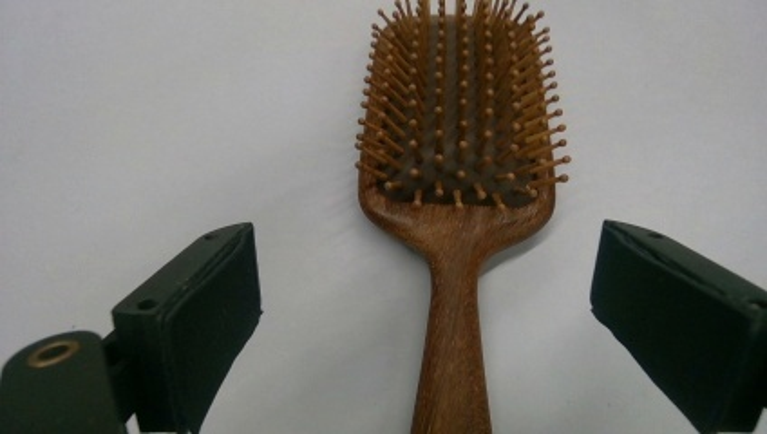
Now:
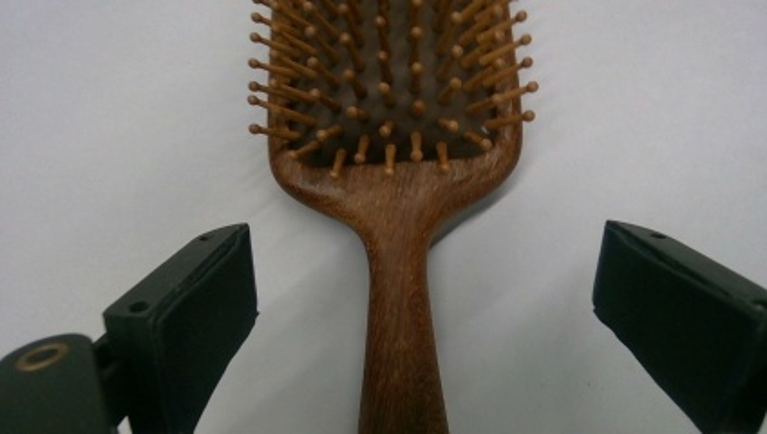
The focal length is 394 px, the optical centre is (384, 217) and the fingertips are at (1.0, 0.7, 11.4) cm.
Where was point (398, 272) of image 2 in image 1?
[456, 286]
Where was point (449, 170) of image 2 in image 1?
[501, 213]
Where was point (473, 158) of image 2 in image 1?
[518, 207]
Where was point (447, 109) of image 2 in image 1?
[502, 169]
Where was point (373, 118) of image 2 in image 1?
[446, 169]
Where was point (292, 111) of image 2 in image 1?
[385, 157]
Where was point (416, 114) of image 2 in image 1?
[481, 168]
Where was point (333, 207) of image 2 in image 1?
[407, 232]
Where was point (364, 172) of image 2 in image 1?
[434, 209]
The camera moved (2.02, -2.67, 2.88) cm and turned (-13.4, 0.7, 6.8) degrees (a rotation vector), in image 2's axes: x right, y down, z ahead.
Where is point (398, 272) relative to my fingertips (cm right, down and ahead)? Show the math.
Same point in image 1: (456, 286)
Lens distortion: small
With the camera's turn undone = (456, 286) rotated by (13.4, -0.7, -6.8) degrees = (452, 185)
Disparity in y = 185 − 272 = -87 px
Pixels from centre = 185 − 217 = -32 px
Depth = (focal length × move down − pixels from centre × move ahead) / disparity = (394 × (-2.67) − (-32) × 2.88) / (-87) = (-1051.98 − (-92.16)) / (-87) = -959.82 / (-87) = 11.0 cm
Right of the camera = (x − centre x) × depth / focal length = (398 − 384) × 11.0 / 394 = 0.4 cm
Down from the camera = (y − centre y) × depth / focal length = (272 − 217) × 11.0 / 394 = 1.5 cm
Offset = (right, down, depth) − fingertips = (0.4, 1.5, 11.0) − (1.0, 0.7, 11.4) = (-0.6, 0.8, -0.4) cm
Would the fingertips close on that exact spot? yes
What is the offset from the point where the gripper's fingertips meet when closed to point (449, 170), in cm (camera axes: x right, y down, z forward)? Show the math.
Same point in image 1: (501, 213)
Lens distortion: small
With the camera's turn undone = (501, 213) rotated by (13.4, -0.7, -6.8) degrees = (493, 105)
Disparity in y = 105 − 170 = -65 px
Pixels from centre = 105 − 217 = -112 px
Depth = (focal length × move down − pixels from centre × move ahead) / disparity = (394 × (-2.67) − (-112) × 2.88) / (-65) = (-1051.98 − (-322.56)) / (-65) = -729.42 / (-65) = 11.2 cm
Right of the camera = (x − centre x) × depth / focal length = (449 − 384) × 11.2 / 394 = 1.8 cm
Down from the camera = (y − centre y) × depth / focal length = (170 − 217) × 11.2 / 394 = -1.3 cm
Offset = (right, down, depth) − fingertips = (1.8, -1.3, 11.2) − (1.0, 0.7, 11.4) = (0.8, -2.0, -0.2) cm
Would the fingertips close on that exact spot? no
